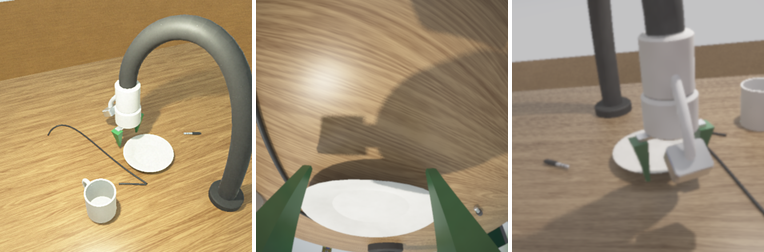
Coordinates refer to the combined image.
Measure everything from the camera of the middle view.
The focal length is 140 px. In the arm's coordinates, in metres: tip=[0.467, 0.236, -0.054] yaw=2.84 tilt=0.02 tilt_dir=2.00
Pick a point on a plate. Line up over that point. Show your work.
Plate: pixel (368, 207)
Spot straight below the gripper: (368, 154)
Gap right in the image ~ -0.004 m
Gap up in the image ~ -0.078 m
Image right, in the arm's axes = (cos(yaw), sin(yaw)) = (cos(2.84), sin(2.84)) = (-0.955, 0.297)
Image up, in the arm's axes = (-sin(yaw), cos(yaw)) = (-0.297, -0.955)
Move = gap right * image right + gap up * image up = -0.004 * (-0.955, 0.297) + (-0.078) * (-0.297, -0.955) = (0.027, 0.073) m
New position = tip + move = (0.467, 0.236) + (0.027, 0.073) = (0.494, 0.309) m
Length of the move = sqrt(0.027**2 + 0.073**2) = 0.078 m
Already lined up (within 0.02 m)? 0.078 >= 0.02, so no
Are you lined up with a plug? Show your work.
Plug: pixel (478, 211)
Spot straight below the gripper: (368, 154)
Gap right in the image ~ 0.162 m
Gap up in the image ~ -0.128 m
Image right, in the arm's axes = (cos(yaw), sin(yaw)) = (cos(2.84), sin(2.84)) = (-0.955, 0.297)
Image up, in the arm's axes = (-sin(yaw), cos(yaw)) = (-0.297, -0.955)
Move = gap right * image right + gap up * image up = 0.162 * (-0.955, 0.297) + (-0.128) * (-0.297, -0.955) = (-0.117, 0.170) m
New position = tip + move = (0.467, 0.236) + (-0.117, 0.170) = (0.350, 0.406) m
Length of the move = sqrt((-0.117)**2 + 0.170**2) = 0.206 m
Lined up (within 0.02 m)? 0.206 >= 0.02, so no
